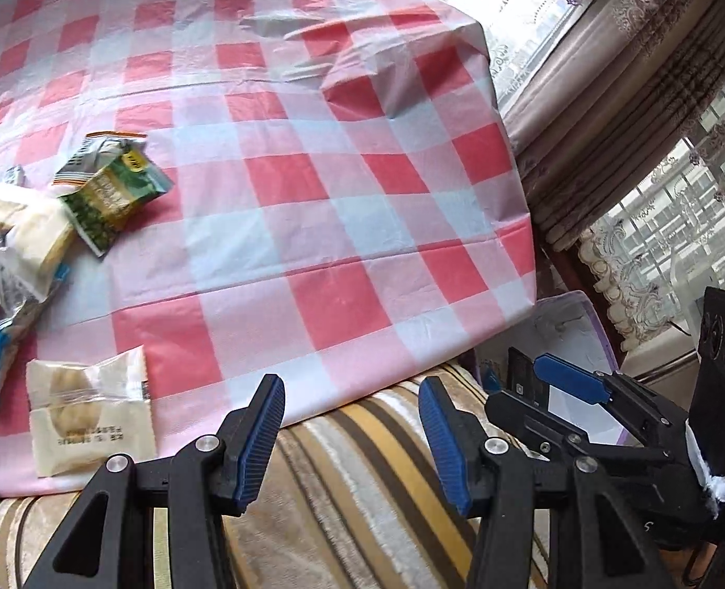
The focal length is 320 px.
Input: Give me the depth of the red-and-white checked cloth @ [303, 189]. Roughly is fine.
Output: roughly 24 cm
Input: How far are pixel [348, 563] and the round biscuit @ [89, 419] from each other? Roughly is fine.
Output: roughly 13 cm
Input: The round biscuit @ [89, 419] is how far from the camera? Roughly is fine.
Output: roughly 10 cm
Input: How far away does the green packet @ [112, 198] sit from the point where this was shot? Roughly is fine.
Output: roughly 15 cm
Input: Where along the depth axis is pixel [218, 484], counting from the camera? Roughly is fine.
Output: roughly 6 cm
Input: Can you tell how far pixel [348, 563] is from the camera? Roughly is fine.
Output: roughly 9 cm
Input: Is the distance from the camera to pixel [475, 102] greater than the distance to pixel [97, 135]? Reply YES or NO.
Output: YES
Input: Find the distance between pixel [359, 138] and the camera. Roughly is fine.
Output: roughly 30 cm
